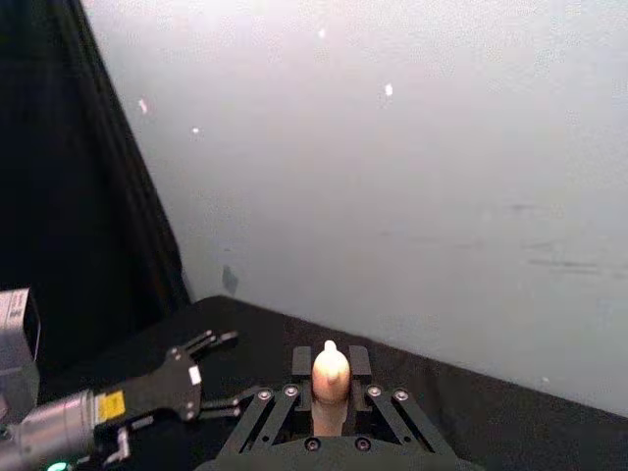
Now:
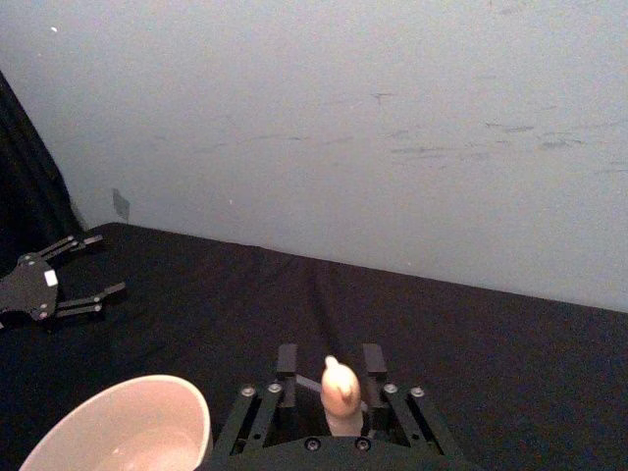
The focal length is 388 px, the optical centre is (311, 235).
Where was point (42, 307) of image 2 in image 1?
[189, 406]
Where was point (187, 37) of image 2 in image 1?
[318, 142]
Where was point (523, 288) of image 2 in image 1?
out of view
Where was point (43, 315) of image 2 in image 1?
[190, 415]
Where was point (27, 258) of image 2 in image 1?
[174, 351]
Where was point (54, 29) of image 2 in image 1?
[196, 130]
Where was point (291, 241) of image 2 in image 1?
[405, 337]
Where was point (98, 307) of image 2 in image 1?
[237, 411]
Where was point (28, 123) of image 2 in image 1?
[159, 203]
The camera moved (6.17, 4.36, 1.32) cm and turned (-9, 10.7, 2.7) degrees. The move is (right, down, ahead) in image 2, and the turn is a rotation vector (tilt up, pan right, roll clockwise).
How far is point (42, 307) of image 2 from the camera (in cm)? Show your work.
In image 1: (189, 406)
Lens distortion: small
Without the rotation = (189, 406) rotated by (9, -10.7, -2.7) degrees = (121, 354)
Parallax in x = 121 − 42 = 79 px
Pixels from centre = 121 − 311 = -190 px
Depth = (focal length × move right − pixels from centre × move ahead) / parallax = (388 × 6.17 − (-190) × 1.32) / 79 = (2393.96 − (-250.8)) / 79 = 2644.76 / 79 = 33.5 cm
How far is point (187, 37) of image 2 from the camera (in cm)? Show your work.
In image 1: (318, 142)
Lens distortion: small
Without the rotation = (318, 142) rotated by (9, -10.7, -2.7) degrees = (237, 74)
Parallax in x = 237 − 187 = 50 px
Pixels from centre = 237 − 311 = -74 px
Depth = (focal length × move right − pixels from centre × move ahead) / parallax = (388 × 6.17 − (-74) × 1.32) / 50 = (2393.96 − (-97.68)) / 50 = 2491.64 / 50 = 49.8 cm
